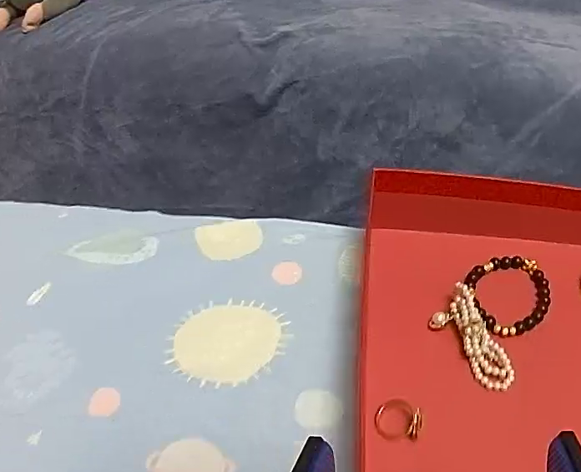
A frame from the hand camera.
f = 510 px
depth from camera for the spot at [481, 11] roughly 82.3 cm
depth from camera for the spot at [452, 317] roughly 28.3 cm
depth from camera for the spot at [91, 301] roughly 31.6 cm
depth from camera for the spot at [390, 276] roughly 32.2 cm
